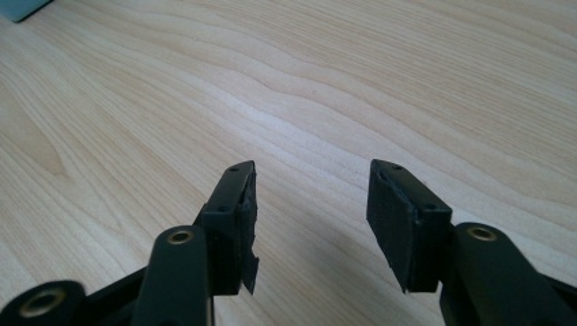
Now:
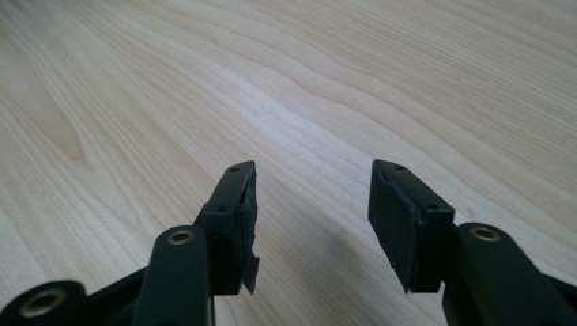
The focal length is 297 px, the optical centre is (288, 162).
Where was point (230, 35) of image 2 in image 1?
[195, 43]
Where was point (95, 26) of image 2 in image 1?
[67, 47]
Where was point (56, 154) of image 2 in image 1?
[38, 171]
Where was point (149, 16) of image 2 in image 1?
[117, 33]
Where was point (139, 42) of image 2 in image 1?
[109, 59]
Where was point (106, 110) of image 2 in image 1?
[83, 126]
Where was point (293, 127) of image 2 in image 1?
[257, 123]
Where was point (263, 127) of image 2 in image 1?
[229, 126]
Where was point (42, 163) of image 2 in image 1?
[26, 181]
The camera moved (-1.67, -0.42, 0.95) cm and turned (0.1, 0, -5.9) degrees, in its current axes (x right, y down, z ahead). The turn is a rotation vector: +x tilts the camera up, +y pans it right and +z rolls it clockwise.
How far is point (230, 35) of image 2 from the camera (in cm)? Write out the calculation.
Match in image 1: (195, 43)
Lens distortion: small
Without the rotation = (195, 43) rotated by (-0.1, 0, 5.9) degrees = (208, 35)
Shift in x = 208 - 230 = -22 px
Pixels from centre = 208 - 288 = -80 px
Depth = (focal length * move right - pixels from centre * move ahead) / shift = (297 * (-1.67) - (-80) * 0.95) / (-22) = (-495.99 - (-76)) / (-22) = -419.99 / (-22) = 19.1 cm
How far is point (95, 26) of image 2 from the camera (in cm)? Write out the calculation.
Match in image 1: (67, 47)
Lens distortion: small
Without the rotation = (67, 47) rotated by (-0.1, 0, 5.9) degrees = (80, 26)
Shift in x = 80 - 95 = -15 px
Pixels from centre = 80 - 288 = -208 px
Depth = (focal length * move right - pixels from centre * move ahead) / shift = (297 * (-1.67) - (-208) * 0.95) / (-15) = (-495.99 - (-197.6)) / (-15) = -298.39 / (-15) = 19.9 cm
